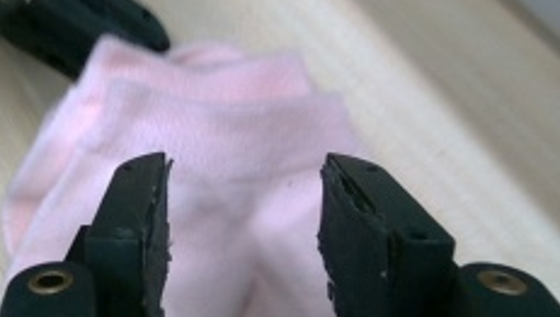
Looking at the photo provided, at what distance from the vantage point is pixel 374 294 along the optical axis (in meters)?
0.078

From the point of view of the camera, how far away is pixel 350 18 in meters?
0.184

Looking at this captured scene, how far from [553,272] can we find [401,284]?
0.334 feet

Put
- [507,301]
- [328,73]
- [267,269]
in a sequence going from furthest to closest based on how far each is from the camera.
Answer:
1. [328,73]
2. [267,269]
3. [507,301]

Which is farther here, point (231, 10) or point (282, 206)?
point (231, 10)

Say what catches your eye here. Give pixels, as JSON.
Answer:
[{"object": "sock", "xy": [221, 165]}]

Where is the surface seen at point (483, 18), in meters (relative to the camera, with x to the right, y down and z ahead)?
(0.067, -0.047, 0.188)

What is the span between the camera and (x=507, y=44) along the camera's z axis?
0.604ft

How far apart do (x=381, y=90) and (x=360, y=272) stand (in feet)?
0.330

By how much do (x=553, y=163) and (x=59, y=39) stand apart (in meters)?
0.147

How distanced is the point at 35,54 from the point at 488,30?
14.5cm

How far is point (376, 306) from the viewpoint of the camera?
0.077 m

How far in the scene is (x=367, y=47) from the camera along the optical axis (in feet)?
0.591

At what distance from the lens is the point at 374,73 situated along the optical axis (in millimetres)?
176

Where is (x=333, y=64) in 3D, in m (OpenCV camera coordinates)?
(0.017, -0.031, 0.177)

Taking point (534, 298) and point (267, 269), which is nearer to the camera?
point (534, 298)

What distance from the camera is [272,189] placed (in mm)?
138

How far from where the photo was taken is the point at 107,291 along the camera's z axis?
2.68 inches
